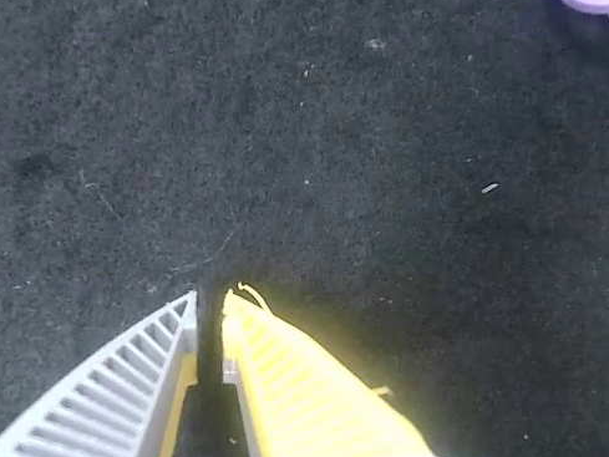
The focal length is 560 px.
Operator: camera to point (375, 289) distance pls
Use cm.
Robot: 15.0 centimetres.
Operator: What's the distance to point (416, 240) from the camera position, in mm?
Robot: 151 millimetres.
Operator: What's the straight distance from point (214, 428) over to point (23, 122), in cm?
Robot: 9.6 centimetres.
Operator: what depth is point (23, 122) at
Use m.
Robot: 0.148 metres.
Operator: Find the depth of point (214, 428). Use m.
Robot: 0.146 metres.
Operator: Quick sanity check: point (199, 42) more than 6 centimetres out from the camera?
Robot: Yes.
